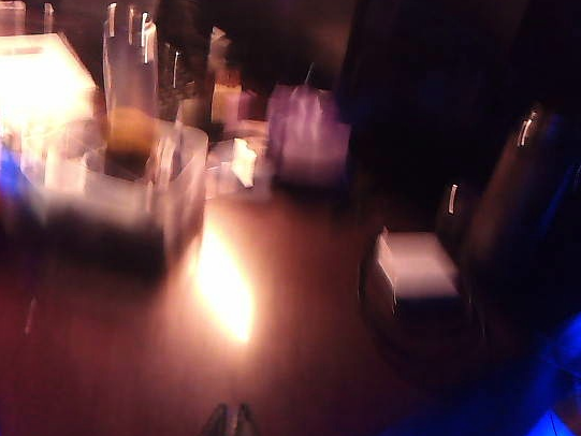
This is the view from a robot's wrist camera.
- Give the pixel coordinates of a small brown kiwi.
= Small brown kiwi not visible.
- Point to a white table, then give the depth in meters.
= No white table visible.
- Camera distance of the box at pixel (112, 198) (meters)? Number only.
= 0.541
